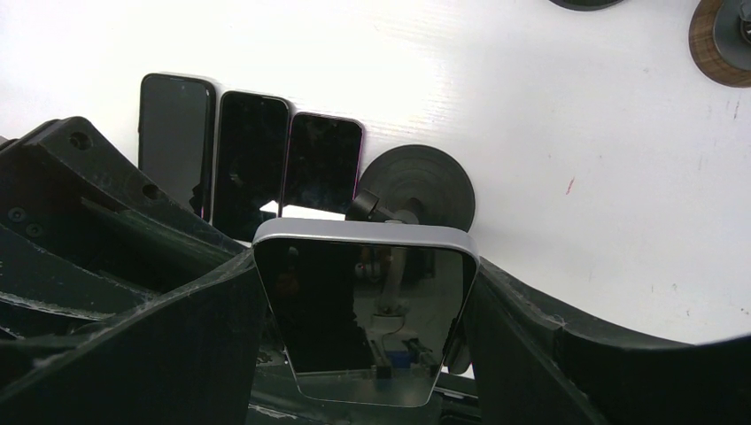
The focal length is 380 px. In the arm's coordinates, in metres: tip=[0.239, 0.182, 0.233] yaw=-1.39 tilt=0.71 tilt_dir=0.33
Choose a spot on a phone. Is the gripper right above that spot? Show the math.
Phone: pixel (178, 97)
Spot straight below the gripper: (366, 257)
Error right in the image ~ -0.215 m
Error up in the image ~ 0.088 m
Image right, in the arm's axes = (cos(yaw), sin(yaw)) = (cos(-1.39), sin(-1.39)) = (0.180, -0.984)
Image up, in the arm's axes = (-sin(yaw), cos(yaw)) = (0.984, 0.180)
Move = error right * image right + error up * image up = -0.215 * (0.180, -0.984) + 0.088 * (0.984, 0.180) = (0.048, 0.227) m
Goal = tip + move = (0.239, 0.182) + (0.048, 0.227) = (0.287, 0.409) m
Distance to move = sqrt(0.048**2 + 0.227**2) = 0.232 m
Lined up (within 0.02 m)? 0.232 >= 0.02, so no
